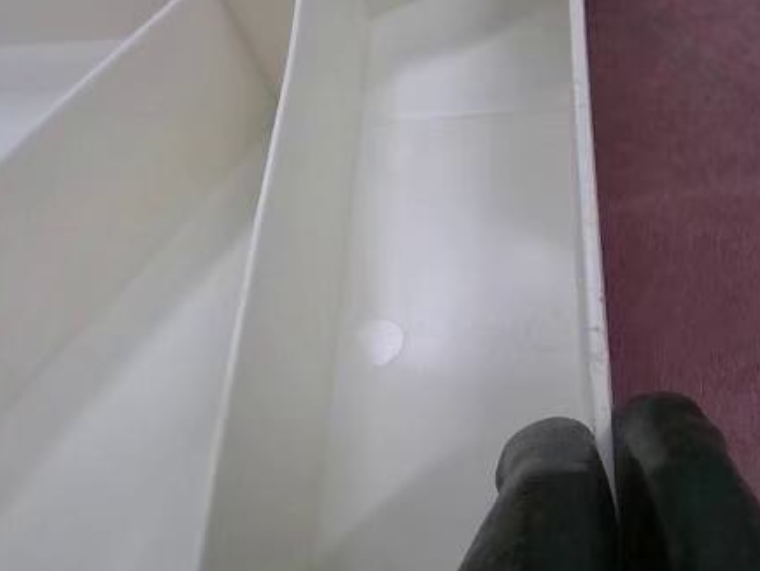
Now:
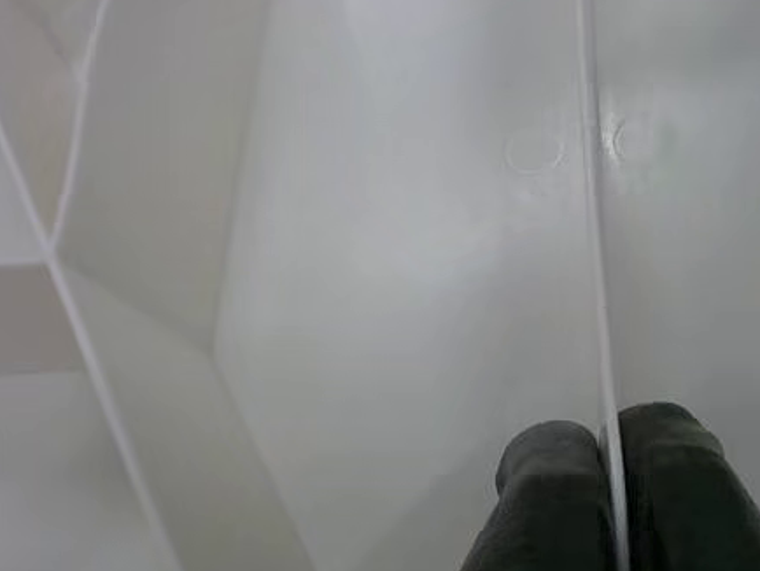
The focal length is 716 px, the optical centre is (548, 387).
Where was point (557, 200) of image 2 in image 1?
hidden
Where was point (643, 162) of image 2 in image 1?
hidden
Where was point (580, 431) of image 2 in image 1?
on the gripper
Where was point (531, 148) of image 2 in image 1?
hidden
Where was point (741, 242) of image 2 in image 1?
out of view
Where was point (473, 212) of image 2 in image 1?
hidden
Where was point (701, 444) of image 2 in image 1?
on the gripper
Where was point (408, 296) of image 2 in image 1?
out of view
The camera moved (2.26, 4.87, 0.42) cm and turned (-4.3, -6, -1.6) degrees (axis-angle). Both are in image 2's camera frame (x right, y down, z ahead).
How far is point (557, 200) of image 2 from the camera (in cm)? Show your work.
Same point in image 1: hidden, so can't triangulate
Depth ≈ 13.7 cm
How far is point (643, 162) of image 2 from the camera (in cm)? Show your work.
Same point in image 1: hidden, so can't triangulate
Depth ≈ 13.8 cm
